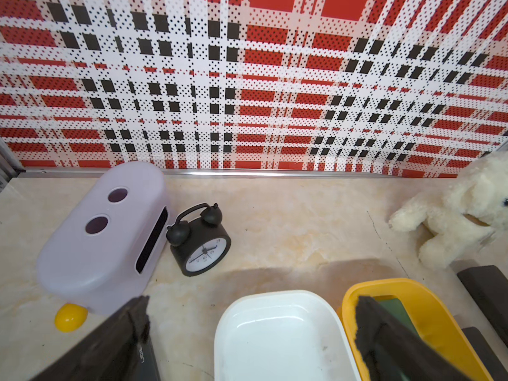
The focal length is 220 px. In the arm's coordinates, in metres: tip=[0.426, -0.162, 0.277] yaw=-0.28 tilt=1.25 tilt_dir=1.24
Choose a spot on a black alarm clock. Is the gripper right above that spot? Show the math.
Black alarm clock: pixel (200, 240)
Spot straight below the gripper: (221, 377)
Gap right in the image ≈ -0.046 m
Gap up in the image ≈ 0.135 m
Image right, in the arm's axes = (cos(yaw), sin(yaw)) = (cos(-0.28), sin(-0.28)) = (0.961, -0.276)
Image up, in the arm's axes = (-sin(yaw), cos(yaw)) = (0.276, 0.961)
Move = gap right · image right + gap up · image up = -0.046 · (0.961, -0.276) + 0.135 · (0.276, 0.961) = (-0.007, 0.142) m
New position = tip + move = (0.426, -0.162) + (-0.007, 0.142) = (0.419, -0.020) m
Distance to move = √((-0.007)² + 0.142²) = 0.142 m
Lined up (within 0.02 m)? 0.142 ≥ 0.02, so no
